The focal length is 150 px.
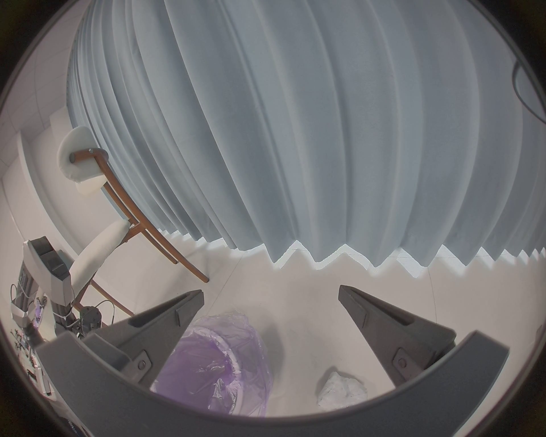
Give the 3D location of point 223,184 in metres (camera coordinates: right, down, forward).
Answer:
(-0.178, -0.125, 0.510)

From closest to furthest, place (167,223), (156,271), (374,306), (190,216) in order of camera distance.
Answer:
1. (374,306)
2. (190,216)
3. (156,271)
4. (167,223)

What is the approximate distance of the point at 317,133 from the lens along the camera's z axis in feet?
0.971

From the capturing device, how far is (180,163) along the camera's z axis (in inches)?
17.90

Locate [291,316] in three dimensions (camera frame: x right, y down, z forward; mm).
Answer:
(63, 324, 428)

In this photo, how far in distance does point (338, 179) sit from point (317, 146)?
12.7cm

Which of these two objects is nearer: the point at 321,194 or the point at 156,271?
the point at 321,194

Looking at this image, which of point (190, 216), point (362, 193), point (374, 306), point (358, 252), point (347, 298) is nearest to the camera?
point (374, 306)

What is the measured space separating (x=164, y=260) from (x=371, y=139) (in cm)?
123.3

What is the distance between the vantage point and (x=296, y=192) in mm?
422

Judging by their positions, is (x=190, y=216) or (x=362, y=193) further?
(x=190, y=216)

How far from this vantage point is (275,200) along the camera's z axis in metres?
0.504

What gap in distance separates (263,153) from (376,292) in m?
0.576

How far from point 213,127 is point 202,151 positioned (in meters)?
0.149

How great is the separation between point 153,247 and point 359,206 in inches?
58.21

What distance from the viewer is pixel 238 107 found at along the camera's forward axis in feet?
1.069

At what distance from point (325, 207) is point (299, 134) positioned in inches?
8.42

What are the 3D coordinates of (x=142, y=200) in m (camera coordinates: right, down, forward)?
(-0.988, -0.139, 0.886)

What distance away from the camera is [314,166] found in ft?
1.072

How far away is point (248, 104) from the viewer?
0.336 meters

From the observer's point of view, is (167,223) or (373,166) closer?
(373,166)

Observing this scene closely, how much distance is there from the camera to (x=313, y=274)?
0.526 metres

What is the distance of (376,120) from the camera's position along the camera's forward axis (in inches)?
8.54
